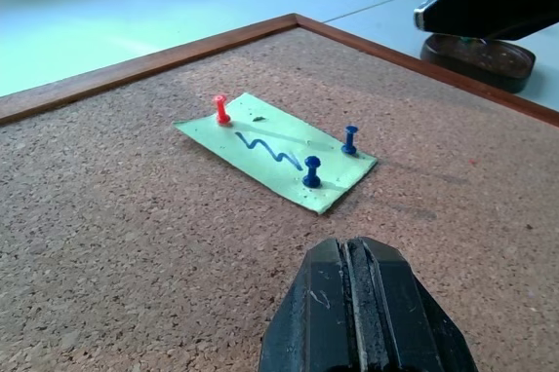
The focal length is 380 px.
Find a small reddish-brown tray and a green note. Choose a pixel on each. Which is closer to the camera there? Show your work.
Small reddish-brown tray: at (477, 60), depth ≈ 30.9 cm
Green note: at (277, 148), depth ≈ 18.0 cm
Depths: 18.0 < 30.9
Closer to the camera: green note
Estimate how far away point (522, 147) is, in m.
0.216
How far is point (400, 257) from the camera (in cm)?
8.1
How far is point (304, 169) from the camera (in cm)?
17.2
